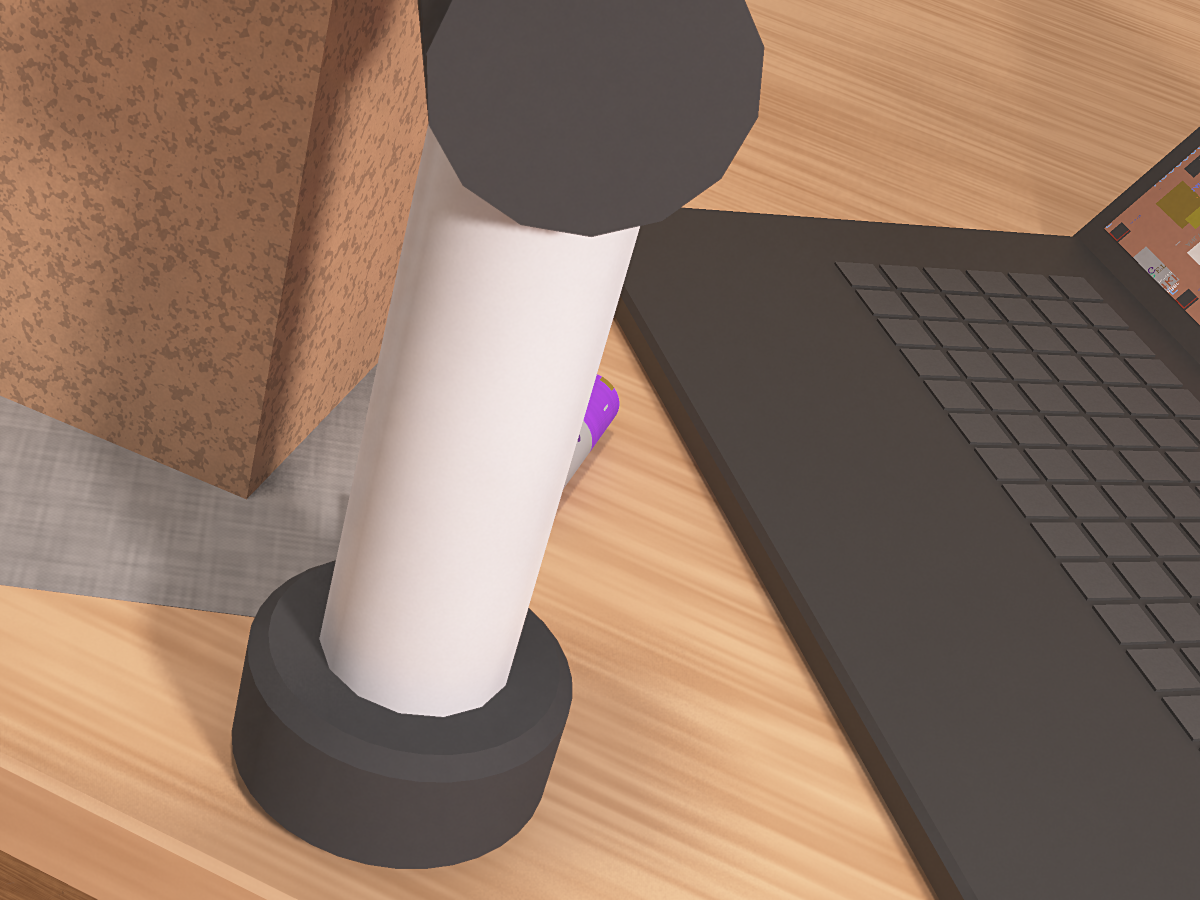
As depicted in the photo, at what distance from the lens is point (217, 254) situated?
454 millimetres

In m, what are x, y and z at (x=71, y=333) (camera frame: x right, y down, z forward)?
(-0.140, -0.031, 0.482)

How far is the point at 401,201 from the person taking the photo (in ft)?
1.70

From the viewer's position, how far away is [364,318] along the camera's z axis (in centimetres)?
52.9

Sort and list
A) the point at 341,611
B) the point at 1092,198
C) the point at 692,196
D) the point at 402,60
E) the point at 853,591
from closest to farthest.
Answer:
1. the point at 692,196
2. the point at 341,611
3. the point at 402,60
4. the point at 853,591
5. the point at 1092,198

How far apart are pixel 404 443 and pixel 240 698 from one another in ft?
0.28

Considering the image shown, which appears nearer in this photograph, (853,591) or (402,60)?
(402,60)

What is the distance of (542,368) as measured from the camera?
13.42 inches

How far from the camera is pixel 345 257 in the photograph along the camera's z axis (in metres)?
0.49

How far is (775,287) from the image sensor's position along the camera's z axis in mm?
641

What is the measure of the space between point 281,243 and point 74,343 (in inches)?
2.95

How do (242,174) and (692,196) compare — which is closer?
(692,196)

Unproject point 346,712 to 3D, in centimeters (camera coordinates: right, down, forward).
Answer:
(-5.4, 5.6, 38.4)

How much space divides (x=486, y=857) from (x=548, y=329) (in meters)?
0.14

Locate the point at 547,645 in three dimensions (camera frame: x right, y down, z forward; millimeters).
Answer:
(-12, 45, 418)

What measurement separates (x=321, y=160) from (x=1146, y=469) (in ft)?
0.99

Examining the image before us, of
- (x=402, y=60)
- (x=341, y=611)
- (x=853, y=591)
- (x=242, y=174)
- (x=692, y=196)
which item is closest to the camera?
(x=692, y=196)

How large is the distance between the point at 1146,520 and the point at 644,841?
23.2 cm

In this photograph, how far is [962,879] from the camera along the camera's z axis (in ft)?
1.39

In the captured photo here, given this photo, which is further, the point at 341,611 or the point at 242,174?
the point at 242,174

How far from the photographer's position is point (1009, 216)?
773 mm

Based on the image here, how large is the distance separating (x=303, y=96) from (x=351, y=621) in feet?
0.42

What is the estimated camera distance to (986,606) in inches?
20.23
